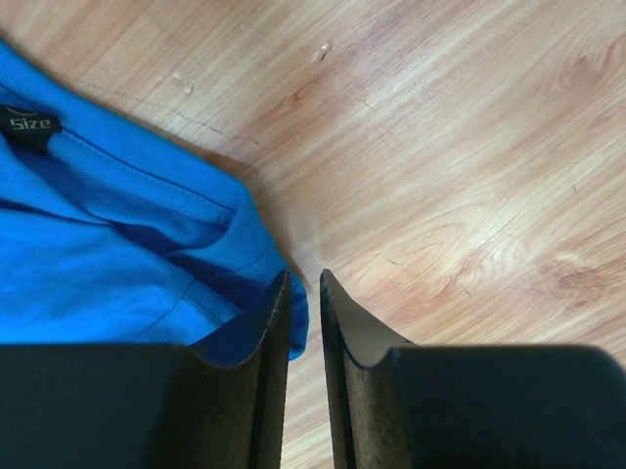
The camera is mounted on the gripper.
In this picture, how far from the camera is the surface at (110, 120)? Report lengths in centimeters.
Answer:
11.9 centimetres
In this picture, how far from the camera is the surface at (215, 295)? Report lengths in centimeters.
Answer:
14.2 centimetres
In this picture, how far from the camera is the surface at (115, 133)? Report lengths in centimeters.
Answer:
12.1 centimetres
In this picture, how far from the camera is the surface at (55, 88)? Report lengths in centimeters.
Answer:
11.4 centimetres
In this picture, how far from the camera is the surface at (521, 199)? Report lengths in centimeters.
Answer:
14.7 centimetres
